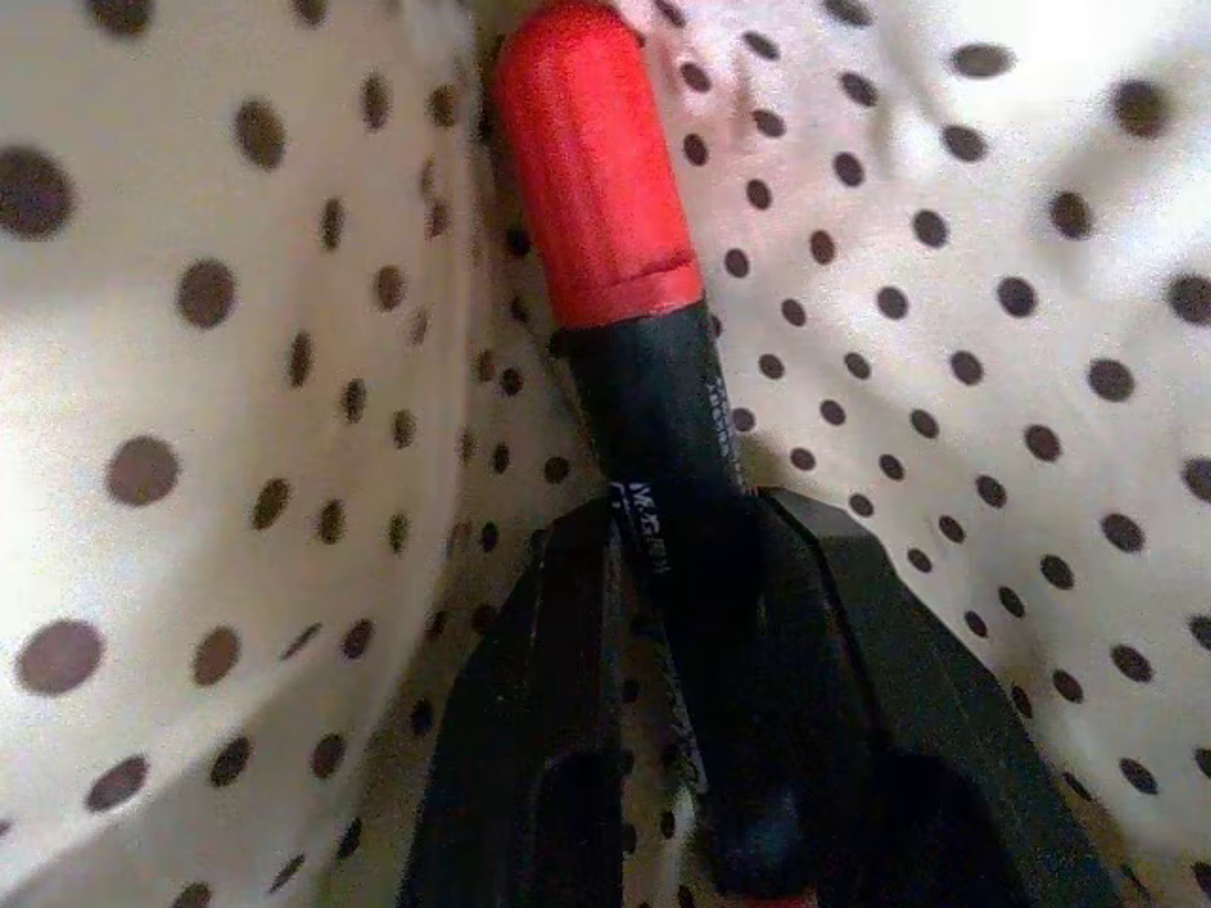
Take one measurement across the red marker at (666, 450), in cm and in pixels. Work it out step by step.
Real size ~ 1.6 cm
Edge pixels: (603, 467), (731, 433)
Size in pixels = sqrt((731 - 603)**2 + (467 - 433)**2) = 132 px
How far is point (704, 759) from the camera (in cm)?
10.2
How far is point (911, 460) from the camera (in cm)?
10.1
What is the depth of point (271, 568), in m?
0.069
